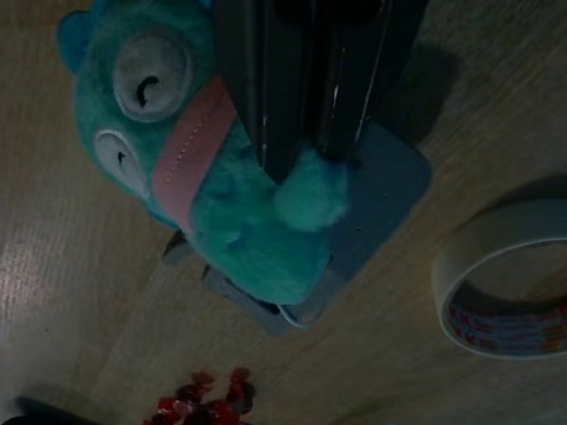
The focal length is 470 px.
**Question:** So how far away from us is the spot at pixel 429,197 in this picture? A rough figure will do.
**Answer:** 19 centimetres

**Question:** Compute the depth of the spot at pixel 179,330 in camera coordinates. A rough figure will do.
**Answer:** 27 centimetres

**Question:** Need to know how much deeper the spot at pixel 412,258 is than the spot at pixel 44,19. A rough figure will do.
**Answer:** 7 centimetres

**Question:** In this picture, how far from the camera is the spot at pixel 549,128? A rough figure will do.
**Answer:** 17 centimetres

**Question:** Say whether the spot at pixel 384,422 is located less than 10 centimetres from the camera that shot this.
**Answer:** no

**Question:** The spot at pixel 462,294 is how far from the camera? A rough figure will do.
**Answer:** 23 centimetres

